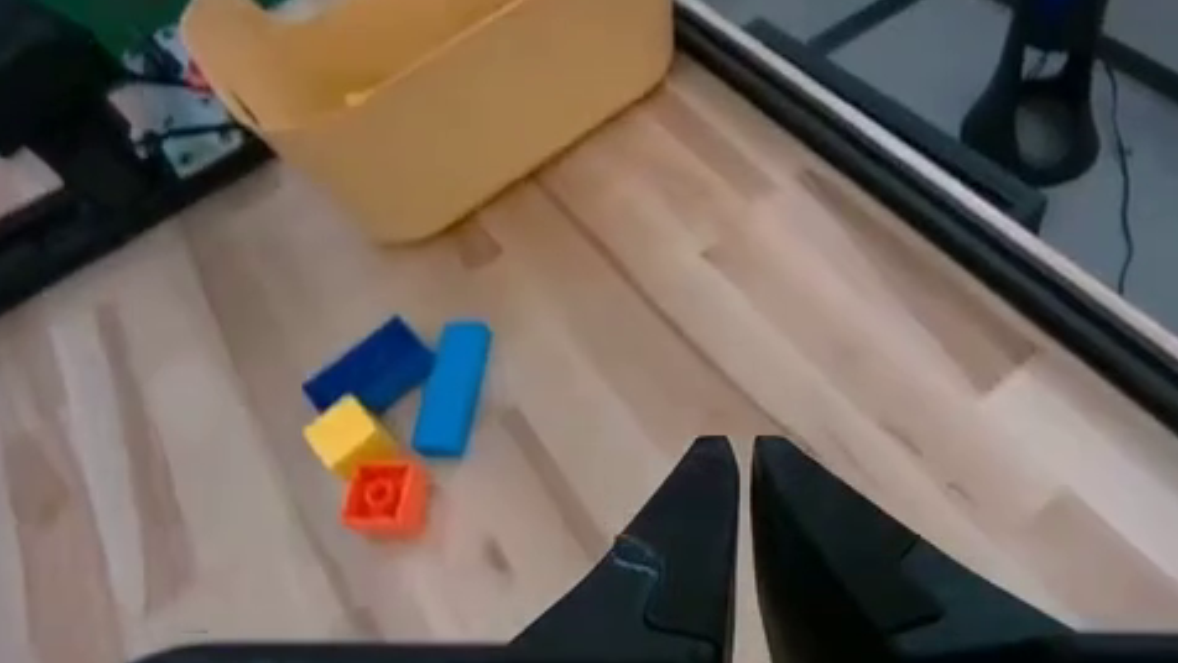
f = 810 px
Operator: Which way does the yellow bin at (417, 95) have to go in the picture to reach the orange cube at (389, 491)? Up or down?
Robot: down
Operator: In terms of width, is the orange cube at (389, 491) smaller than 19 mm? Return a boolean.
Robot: false
